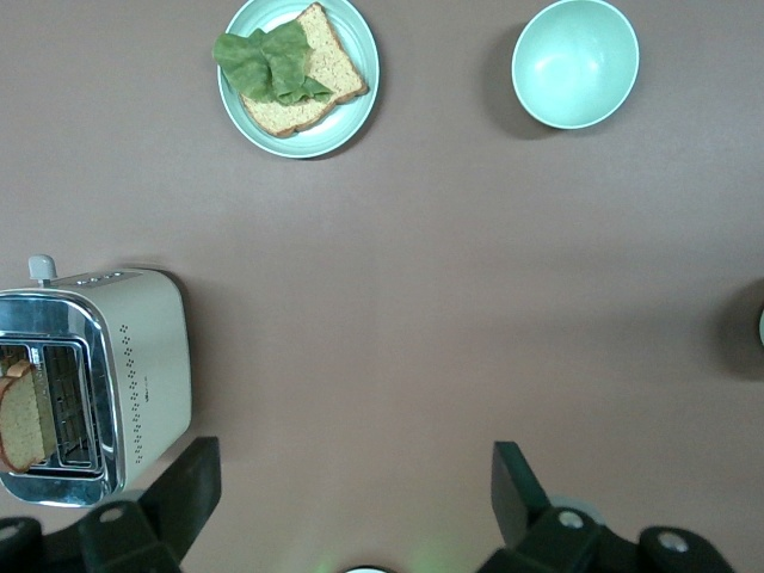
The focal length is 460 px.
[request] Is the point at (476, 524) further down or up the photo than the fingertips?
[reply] The point at (476, 524) is further down in the photo.
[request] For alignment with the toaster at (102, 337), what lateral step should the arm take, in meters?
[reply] 0.283 meters left, more or less.
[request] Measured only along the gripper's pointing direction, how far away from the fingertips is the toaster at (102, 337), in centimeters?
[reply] Approx. 30.9 centimeters.
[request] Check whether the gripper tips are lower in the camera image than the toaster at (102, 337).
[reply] Yes.
